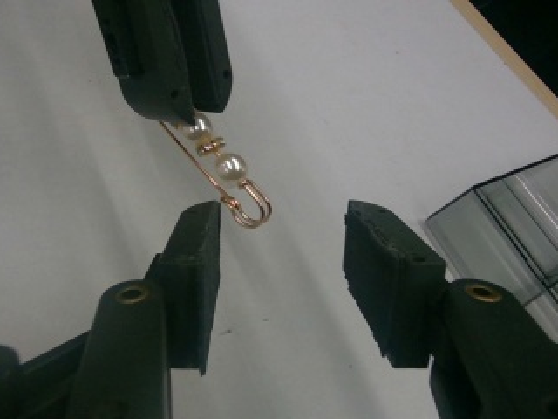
* **farther one between pixel (x=241, y=74) and pixel (x=391, y=84):** pixel (x=391, y=84)
* **more distant of pixel (x=13, y=149) / pixel (x=489, y=302):** pixel (x=13, y=149)
* **pixel (x=260, y=308) z distance from camera:** 16.9 cm
* **d(pixel (x=241, y=74), pixel (x=13, y=149)):** 13.7 cm
* **pixel (x=260, y=308)–pixel (x=112, y=219) distance:** 7.7 cm
* **pixel (x=112, y=219) camera distance:** 16.2 cm
* **depth to pixel (x=23, y=168):** 15.6 cm
